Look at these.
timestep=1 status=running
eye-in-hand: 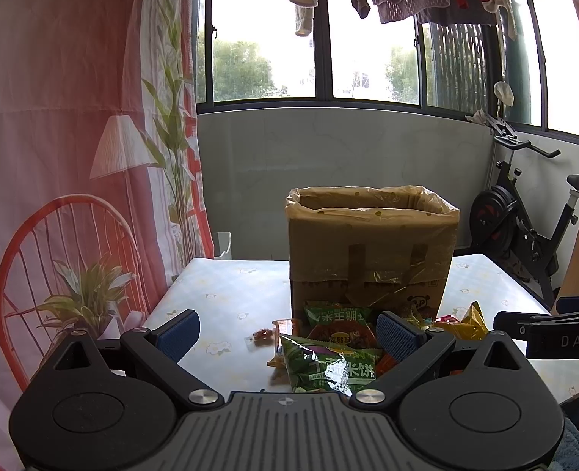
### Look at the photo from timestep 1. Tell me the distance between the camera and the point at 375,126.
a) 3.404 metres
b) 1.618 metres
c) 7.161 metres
b

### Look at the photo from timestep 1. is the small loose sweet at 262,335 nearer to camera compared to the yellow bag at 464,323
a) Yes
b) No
b

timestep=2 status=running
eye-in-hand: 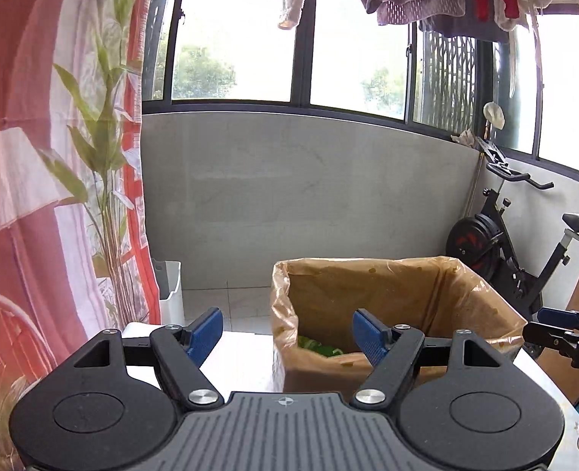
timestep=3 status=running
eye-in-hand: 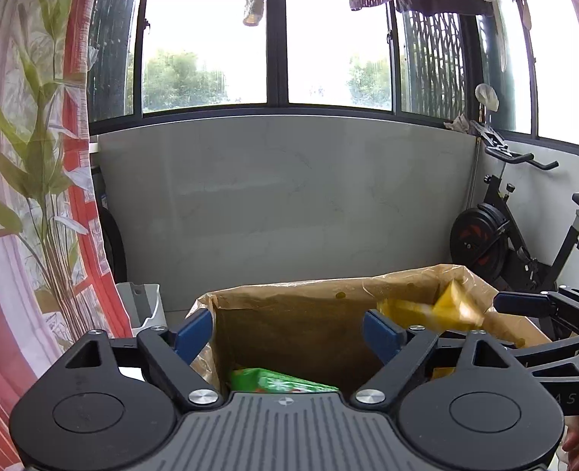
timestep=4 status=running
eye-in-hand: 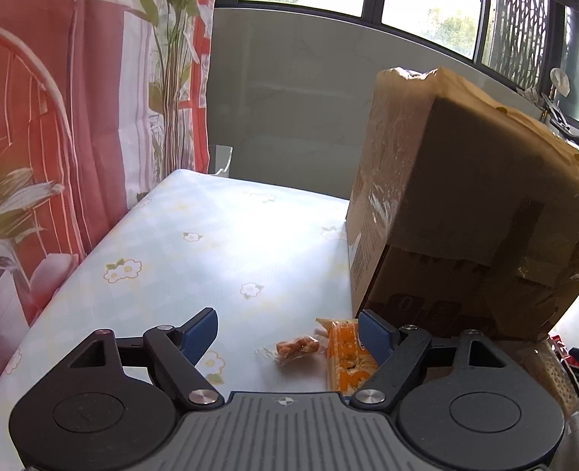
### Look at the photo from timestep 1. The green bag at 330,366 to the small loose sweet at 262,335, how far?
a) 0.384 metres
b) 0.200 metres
b

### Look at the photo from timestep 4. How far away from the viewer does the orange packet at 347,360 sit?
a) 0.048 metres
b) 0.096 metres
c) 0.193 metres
c

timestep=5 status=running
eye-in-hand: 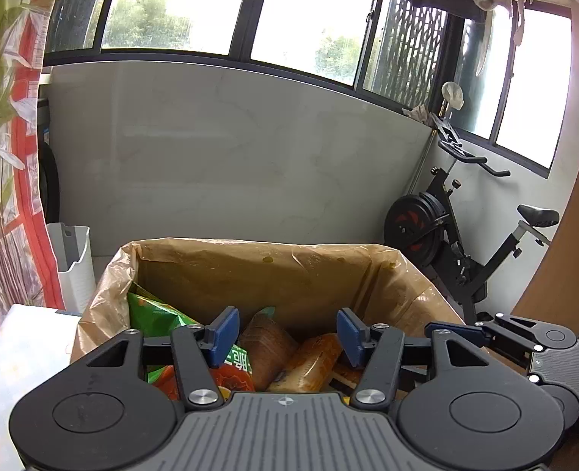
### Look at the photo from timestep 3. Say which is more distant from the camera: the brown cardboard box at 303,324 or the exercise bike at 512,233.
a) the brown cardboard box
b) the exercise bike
b

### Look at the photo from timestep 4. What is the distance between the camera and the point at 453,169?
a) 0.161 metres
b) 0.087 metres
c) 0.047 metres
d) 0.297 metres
a

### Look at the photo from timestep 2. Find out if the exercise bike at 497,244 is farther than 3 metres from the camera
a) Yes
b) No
b

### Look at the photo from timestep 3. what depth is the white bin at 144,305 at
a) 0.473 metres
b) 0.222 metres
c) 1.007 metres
c

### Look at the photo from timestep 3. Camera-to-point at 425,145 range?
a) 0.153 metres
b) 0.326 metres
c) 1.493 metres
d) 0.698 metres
c

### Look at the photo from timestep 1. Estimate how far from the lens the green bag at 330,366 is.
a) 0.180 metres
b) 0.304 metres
b

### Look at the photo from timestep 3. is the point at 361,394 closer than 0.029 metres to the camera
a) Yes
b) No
b

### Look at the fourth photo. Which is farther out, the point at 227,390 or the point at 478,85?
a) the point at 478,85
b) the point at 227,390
a

